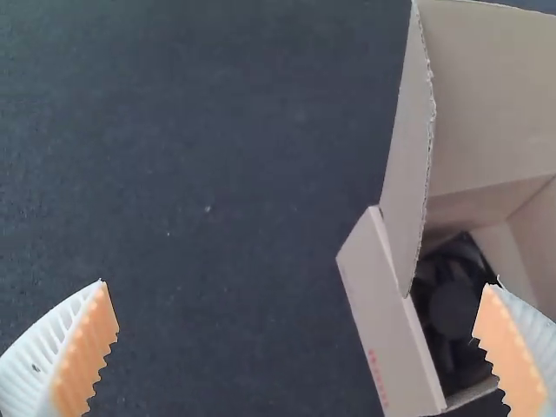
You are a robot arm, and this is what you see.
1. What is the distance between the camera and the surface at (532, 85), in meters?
0.255
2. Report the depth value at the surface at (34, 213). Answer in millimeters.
324
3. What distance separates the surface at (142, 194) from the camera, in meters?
0.349
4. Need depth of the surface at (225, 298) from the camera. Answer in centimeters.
32.7
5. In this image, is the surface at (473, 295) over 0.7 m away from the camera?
no
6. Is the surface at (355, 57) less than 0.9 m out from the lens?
yes
